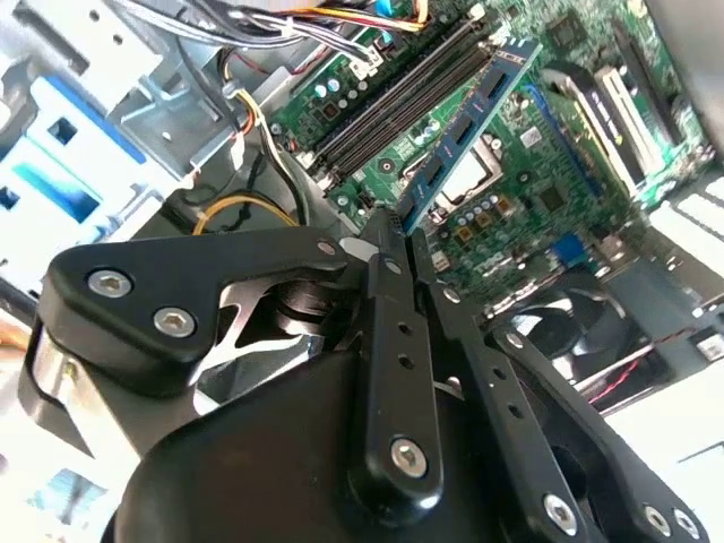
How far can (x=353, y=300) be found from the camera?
0.117 m

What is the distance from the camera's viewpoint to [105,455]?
7.1cm

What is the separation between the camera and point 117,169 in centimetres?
17.9

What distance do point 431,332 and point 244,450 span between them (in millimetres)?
63

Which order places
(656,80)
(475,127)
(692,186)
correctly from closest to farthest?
(475,127)
(656,80)
(692,186)

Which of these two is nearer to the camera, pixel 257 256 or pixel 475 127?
pixel 257 256

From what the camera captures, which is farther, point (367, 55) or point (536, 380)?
point (367, 55)

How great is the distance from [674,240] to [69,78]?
374 millimetres

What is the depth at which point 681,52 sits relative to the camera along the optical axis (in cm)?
29.0

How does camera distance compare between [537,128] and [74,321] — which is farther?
[537,128]

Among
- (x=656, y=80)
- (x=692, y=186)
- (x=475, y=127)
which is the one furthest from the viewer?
(x=692, y=186)

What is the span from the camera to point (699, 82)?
0.966 ft

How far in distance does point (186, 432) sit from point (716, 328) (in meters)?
0.293

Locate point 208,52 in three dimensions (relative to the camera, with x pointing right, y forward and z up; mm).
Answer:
(-87, 254, 123)

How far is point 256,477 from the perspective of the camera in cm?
6.1

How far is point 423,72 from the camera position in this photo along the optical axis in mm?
297

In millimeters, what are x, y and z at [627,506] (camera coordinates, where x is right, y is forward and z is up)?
(48, 80, -43)

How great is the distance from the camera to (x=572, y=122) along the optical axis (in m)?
0.273

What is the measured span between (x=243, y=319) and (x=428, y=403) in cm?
4.6

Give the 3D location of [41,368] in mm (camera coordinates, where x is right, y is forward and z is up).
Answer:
(-58, 80, -18)

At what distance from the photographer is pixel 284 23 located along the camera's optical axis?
238 millimetres

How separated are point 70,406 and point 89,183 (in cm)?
13.2
